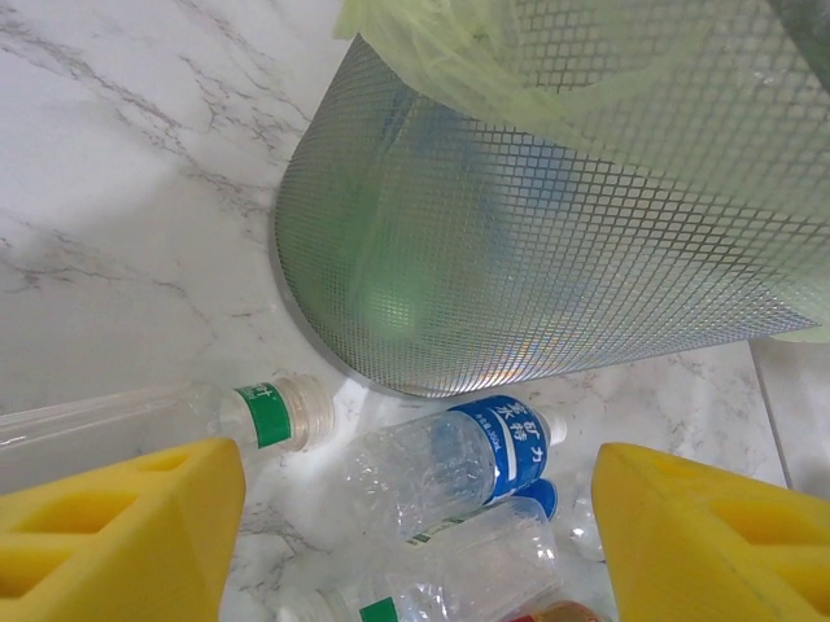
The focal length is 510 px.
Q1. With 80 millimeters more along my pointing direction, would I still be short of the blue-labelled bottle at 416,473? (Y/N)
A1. Y

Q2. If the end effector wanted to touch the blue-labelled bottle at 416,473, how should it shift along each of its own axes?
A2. left: 1 millimeter, down: 153 millimeters, forward: 138 millimeters

